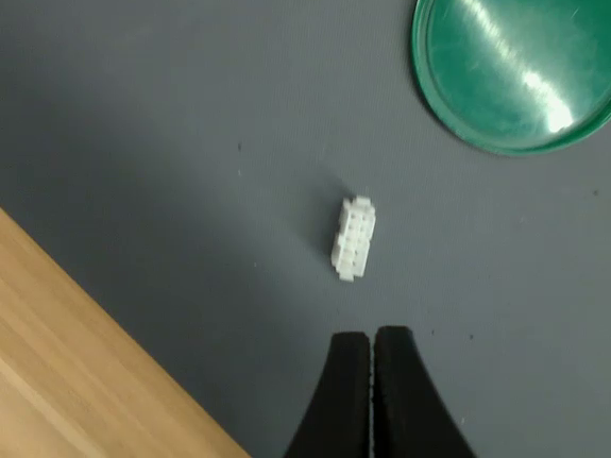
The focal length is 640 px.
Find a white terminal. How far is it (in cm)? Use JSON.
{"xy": [354, 237], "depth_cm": 22.9}
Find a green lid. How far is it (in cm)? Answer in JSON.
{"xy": [530, 47], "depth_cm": 23.7}
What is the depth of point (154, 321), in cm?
24.9
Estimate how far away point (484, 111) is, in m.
0.239
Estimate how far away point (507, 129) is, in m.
0.240
